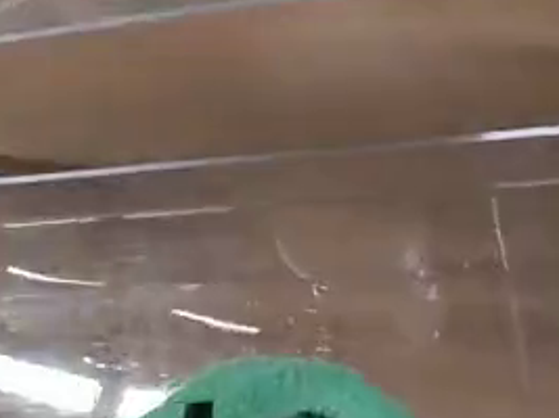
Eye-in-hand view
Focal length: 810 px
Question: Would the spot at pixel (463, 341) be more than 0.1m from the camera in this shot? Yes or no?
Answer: yes

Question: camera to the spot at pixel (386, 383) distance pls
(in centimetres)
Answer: roughly 31.3cm

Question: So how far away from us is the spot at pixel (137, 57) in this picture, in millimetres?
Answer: roughly 407mm

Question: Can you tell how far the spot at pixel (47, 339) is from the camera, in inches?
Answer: roughly 14.3in

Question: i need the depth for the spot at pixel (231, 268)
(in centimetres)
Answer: roughly 35.0cm

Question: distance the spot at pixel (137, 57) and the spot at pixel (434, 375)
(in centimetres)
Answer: roughly 21.5cm

